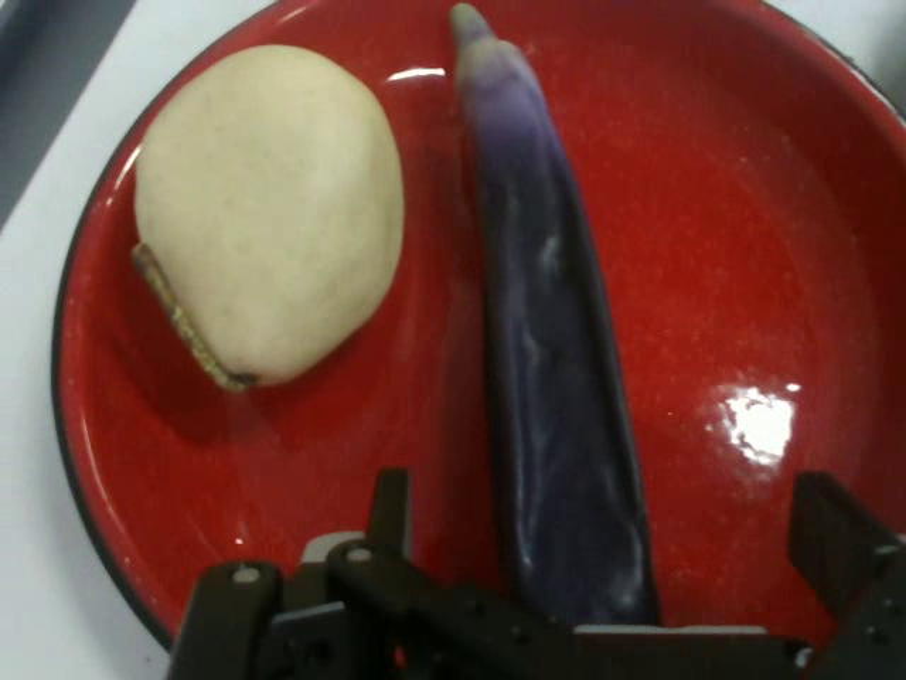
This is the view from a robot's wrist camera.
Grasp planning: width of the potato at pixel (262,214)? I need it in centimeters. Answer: Roughly 7.4 cm.
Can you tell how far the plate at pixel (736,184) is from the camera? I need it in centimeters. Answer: The depth is 26.7 cm.
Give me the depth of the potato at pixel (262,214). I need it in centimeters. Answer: Roughly 20.7 cm.
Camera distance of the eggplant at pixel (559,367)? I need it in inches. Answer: About 8.3 in from the camera.
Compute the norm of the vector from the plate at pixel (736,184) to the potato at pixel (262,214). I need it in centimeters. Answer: 14.8 cm or so.
